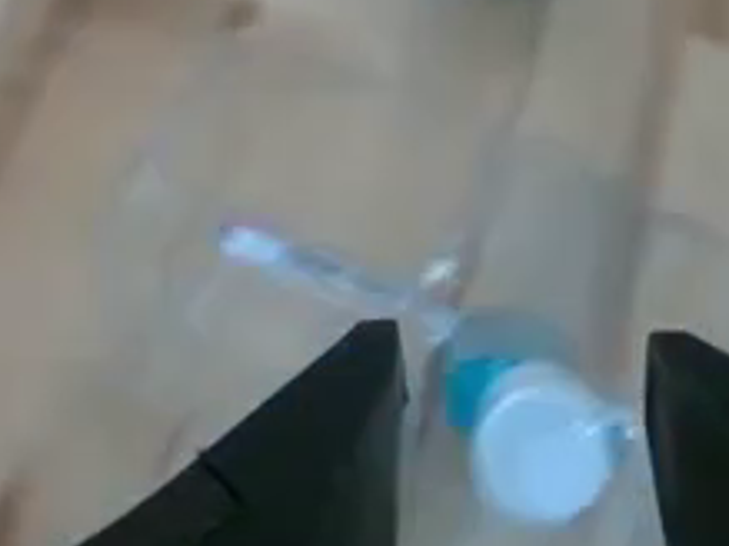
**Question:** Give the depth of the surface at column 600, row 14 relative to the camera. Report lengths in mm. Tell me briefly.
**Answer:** The camera sees the surface at column 600, row 14 at a depth of 319 mm.

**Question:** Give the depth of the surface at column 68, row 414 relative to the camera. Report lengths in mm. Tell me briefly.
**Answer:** The camera sees the surface at column 68, row 414 at a depth of 251 mm.

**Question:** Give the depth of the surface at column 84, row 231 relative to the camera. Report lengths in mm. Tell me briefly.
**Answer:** The camera sees the surface at column 84, row 231 at a depth of 268 mm.

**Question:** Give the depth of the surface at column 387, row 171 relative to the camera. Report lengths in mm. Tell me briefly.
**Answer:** The camera sees the surface at column 387, row 171 at a depth of 288 mm.

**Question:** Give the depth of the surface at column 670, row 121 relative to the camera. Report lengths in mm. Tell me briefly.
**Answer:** The camera sees the surface at column 670, row 121 at a depth of 309 mm.

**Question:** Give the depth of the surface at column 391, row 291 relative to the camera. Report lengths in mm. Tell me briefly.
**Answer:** The camera sees the surface at column 391, row 291 at a depth of 275 mm.

